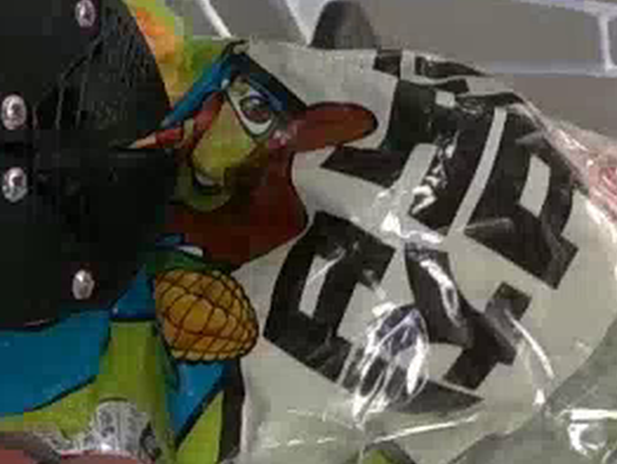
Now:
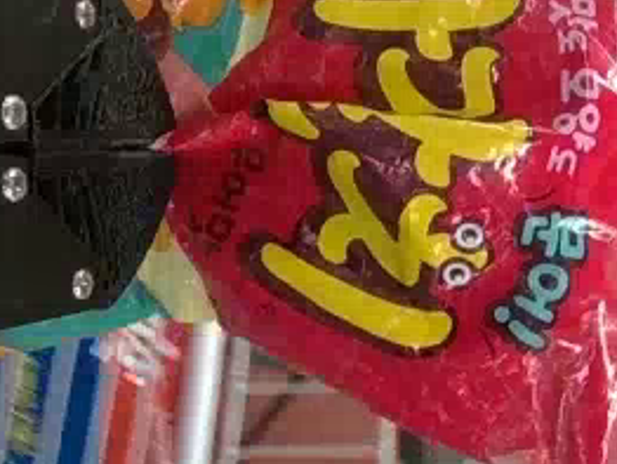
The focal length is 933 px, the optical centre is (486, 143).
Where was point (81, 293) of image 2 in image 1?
on the gripper
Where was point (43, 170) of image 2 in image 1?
on the gripper
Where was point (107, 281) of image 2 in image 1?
on the gripper
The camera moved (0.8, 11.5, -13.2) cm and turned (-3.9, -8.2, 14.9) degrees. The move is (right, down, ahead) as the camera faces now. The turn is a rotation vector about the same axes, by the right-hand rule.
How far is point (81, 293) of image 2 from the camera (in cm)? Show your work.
Same point in image 1: it moves with the camera, so can't triangulate
Depth by eye ≈ 15.1 cm
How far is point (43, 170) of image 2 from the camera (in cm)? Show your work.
Same point in image 1: it moves with the camera, so can't triangulate
Depth by eye ≈ 14.2 cm
